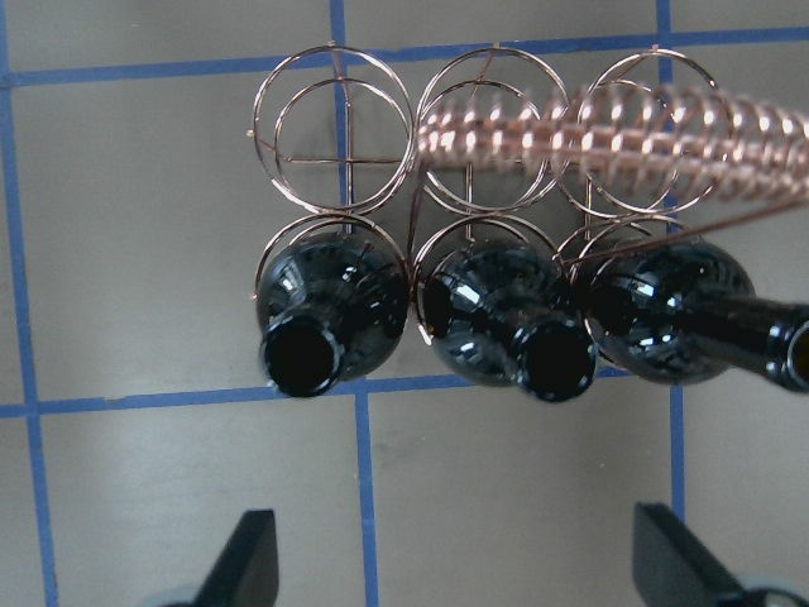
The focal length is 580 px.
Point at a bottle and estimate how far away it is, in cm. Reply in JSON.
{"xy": [358, 291], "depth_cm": 24.7}
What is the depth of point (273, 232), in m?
0.42
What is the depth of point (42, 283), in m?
0.42
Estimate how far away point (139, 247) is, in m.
0.42
